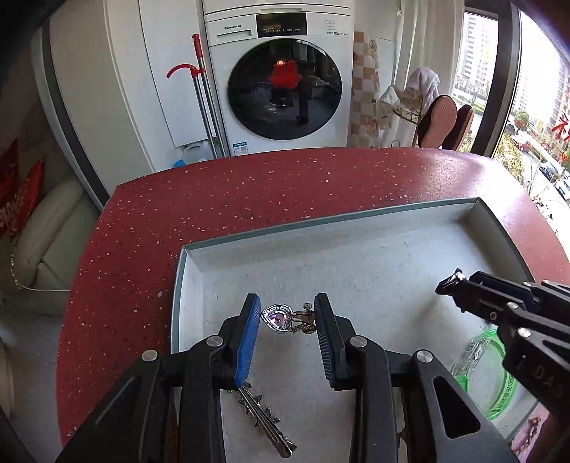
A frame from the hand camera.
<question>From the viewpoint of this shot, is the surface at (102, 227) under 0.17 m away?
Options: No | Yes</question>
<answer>No</answer>
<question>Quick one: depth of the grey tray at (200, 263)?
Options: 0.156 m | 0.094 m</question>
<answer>0.156 m</answer>
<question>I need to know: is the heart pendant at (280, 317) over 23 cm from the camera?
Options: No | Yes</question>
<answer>No</answer>
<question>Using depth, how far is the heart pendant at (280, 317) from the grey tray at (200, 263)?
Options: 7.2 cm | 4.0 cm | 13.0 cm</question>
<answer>7.2 cm</answer>
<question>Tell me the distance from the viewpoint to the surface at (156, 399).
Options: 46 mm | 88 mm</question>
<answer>46 mm</answer>
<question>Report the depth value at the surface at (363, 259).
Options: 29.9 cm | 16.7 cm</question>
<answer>16.7 cm</answer>
